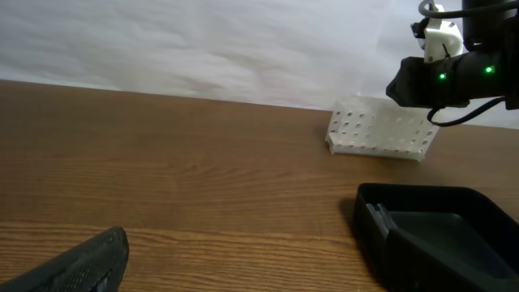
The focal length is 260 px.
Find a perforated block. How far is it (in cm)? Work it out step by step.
Location: (382, 129)
Edge pixels: (329, 123), (436, 132)
Span in pixels = √((436 − 329)² + (132 − 123)²) = 107 px
True span ≈ 19.1 cm
Depth = focal length × true span ÷ span in pixels = 260 × 19.1 ÷ 107 = 46.4 cm
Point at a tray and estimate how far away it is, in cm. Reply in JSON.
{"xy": [438, 231], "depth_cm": 33.8}
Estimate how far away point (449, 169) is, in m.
0.476
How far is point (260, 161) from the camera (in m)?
0.430
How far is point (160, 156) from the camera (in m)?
0.407
